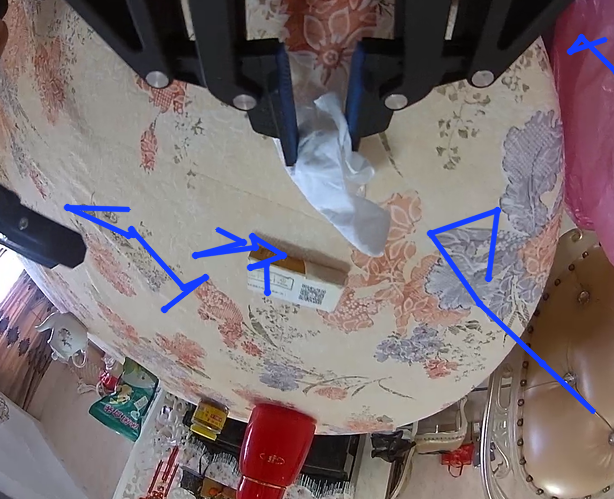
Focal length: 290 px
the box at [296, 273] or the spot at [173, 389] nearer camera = box at [296, 273]
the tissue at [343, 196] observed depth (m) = 0.11
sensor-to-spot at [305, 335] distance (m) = 0.27
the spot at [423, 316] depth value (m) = 0.21
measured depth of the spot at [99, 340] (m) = 0.75
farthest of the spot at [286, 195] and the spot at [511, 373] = spot at [511, 373]
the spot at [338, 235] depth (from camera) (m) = 0.17
